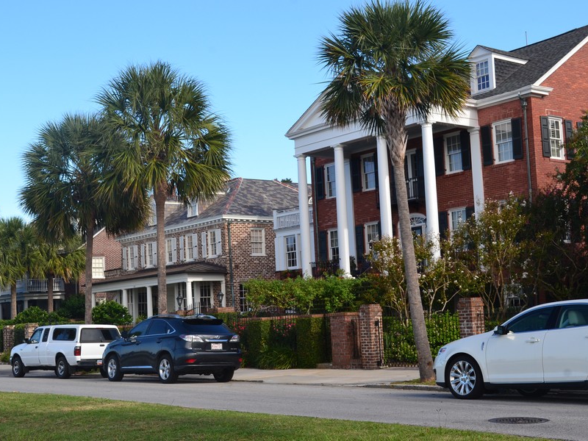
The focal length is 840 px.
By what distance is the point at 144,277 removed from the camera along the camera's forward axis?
171 ft

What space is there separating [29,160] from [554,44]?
22.2 metres

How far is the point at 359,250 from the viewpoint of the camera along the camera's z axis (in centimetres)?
3909

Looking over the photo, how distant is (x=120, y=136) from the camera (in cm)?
2761

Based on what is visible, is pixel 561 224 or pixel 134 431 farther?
pixel 561 224

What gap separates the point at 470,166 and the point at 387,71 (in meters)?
15.9

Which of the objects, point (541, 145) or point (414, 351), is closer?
point (414, 351)

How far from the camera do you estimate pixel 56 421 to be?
11659mm

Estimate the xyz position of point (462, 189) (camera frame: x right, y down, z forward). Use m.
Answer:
(6.91, -1.28, 34.59)

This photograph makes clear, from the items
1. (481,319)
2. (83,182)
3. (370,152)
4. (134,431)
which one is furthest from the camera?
(370,152)

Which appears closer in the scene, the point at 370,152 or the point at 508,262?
the point at 508,262

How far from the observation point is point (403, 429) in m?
9.79

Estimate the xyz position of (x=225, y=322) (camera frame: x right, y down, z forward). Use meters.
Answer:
(-2.38, 3.53, 29.18)

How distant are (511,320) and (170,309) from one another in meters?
40.7

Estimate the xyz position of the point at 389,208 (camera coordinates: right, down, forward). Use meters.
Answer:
(3.90, -0.50, 34.57)

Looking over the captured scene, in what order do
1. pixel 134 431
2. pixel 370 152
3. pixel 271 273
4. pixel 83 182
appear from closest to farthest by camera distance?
1. pixel 134 431
2. pixel 83 182
3. pixel 370 152
4. pixel 271 273

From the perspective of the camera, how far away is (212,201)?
29.6 metres

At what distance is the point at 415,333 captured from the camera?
60.7 ft

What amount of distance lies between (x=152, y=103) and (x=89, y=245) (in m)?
7.54

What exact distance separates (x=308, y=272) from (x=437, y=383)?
22.3 m

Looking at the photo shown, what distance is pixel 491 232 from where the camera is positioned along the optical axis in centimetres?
2764

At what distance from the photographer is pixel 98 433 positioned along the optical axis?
33.8ft

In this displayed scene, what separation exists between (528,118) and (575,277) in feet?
22.8
